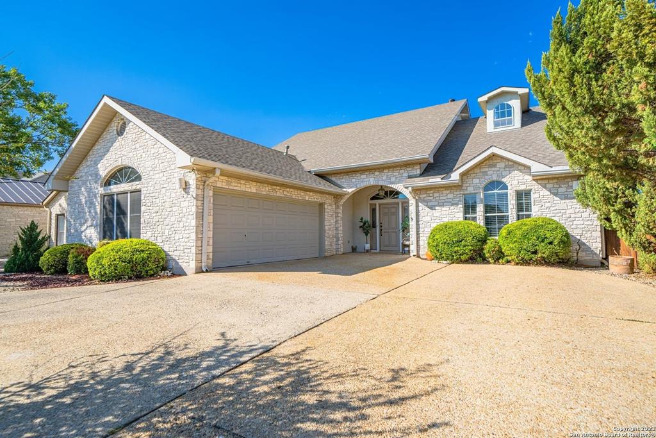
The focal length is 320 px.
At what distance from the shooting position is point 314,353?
3441 millimetres

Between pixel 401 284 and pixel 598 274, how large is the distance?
18.2 feet

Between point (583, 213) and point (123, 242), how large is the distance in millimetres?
13629

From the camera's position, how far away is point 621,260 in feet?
27.5

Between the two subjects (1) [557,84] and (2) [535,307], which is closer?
(2) [535,307]

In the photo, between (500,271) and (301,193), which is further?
(301,193)

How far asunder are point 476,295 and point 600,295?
7.24 feet

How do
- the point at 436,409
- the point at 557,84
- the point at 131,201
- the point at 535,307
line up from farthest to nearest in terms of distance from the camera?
1. the point at 131,201
2. the point at 557,84
3. the point at 535,307
4. the point at 436,409

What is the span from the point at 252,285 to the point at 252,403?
15.8 ft

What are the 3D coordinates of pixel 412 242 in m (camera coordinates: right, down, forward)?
(3.40, 0.92, 12.77)

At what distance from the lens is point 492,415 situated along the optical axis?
2.31 m

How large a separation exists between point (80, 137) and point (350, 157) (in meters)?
10.3

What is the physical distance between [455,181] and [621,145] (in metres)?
4.98

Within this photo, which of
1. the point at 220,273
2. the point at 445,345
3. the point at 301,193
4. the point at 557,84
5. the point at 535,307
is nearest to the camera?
the point at 445,345

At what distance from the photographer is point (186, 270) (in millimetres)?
8852

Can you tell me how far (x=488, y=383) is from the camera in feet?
9.08

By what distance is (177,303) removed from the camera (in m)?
5.65

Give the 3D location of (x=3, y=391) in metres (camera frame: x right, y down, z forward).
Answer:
(-2.78, 1.48, 2.73)

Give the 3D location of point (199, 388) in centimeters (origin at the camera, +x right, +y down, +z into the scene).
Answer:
(-111, 146, 275)

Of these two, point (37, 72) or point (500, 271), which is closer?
point (500, 271)

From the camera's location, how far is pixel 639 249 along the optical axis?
796 centimetres

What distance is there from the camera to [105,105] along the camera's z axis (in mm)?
10586

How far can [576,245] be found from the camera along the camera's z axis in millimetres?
9891
